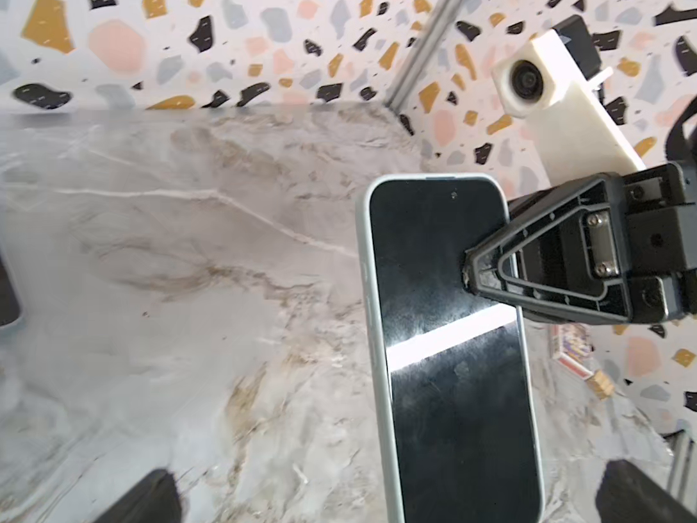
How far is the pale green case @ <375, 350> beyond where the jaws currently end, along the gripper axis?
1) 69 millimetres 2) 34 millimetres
1
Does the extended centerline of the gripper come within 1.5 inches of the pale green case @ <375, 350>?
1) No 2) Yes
2
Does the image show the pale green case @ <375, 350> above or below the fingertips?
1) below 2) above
2
